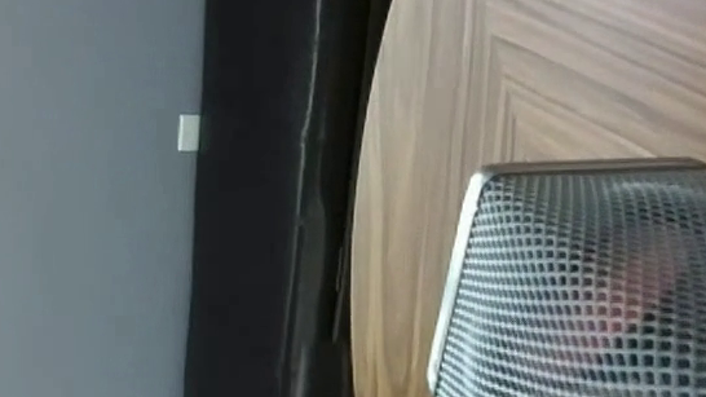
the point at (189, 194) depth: 2.0 m
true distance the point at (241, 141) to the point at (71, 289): 0.5 m
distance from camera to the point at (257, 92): 1.7 m
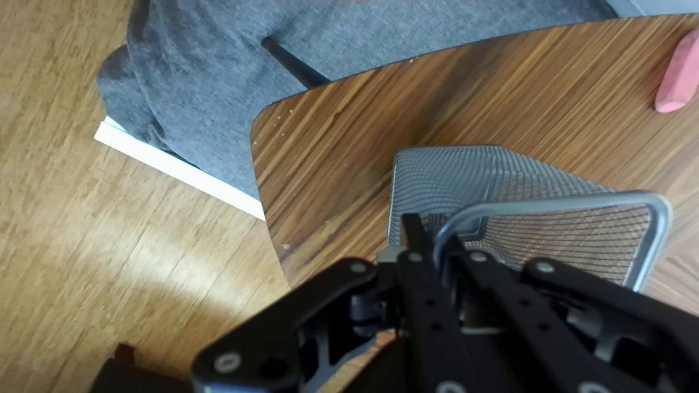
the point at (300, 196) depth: 0.3 m
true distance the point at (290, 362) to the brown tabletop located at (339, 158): 0.2 m
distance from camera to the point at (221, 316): 1.5 m
